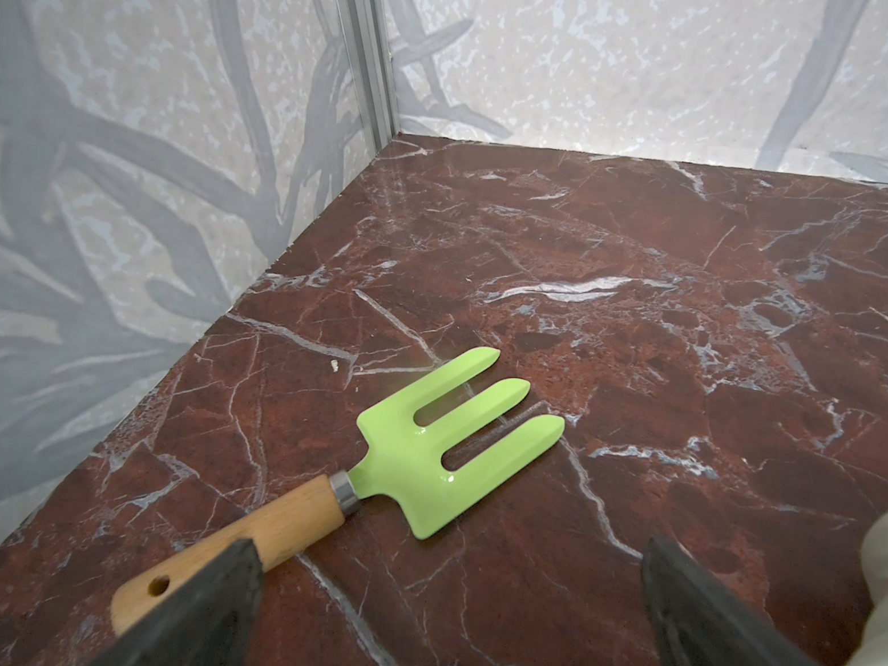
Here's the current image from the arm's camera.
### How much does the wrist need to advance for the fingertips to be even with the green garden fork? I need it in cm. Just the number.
7.1

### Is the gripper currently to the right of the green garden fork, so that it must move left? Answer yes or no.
Yes.

